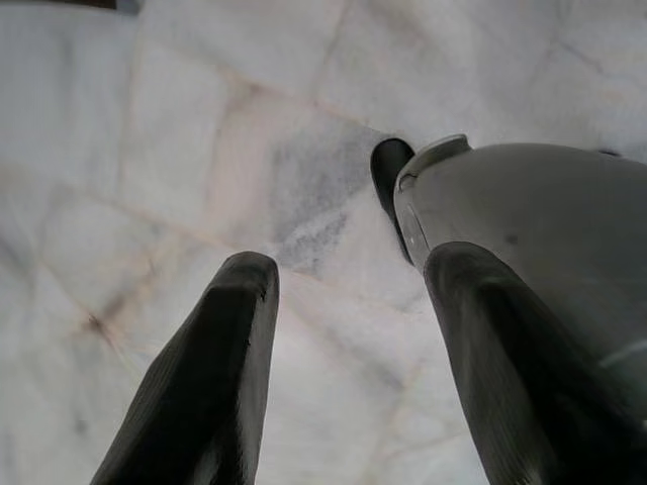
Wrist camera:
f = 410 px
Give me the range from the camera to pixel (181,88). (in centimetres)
roughly 60.6 centimetres
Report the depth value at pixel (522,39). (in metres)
roughly 0.556 metres
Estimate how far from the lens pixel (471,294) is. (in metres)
roughly 0.075 metres
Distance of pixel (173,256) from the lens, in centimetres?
roughly 66.9 centimetres
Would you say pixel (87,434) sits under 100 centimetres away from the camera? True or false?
true
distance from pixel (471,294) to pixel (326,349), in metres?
roughly 0.621 metres
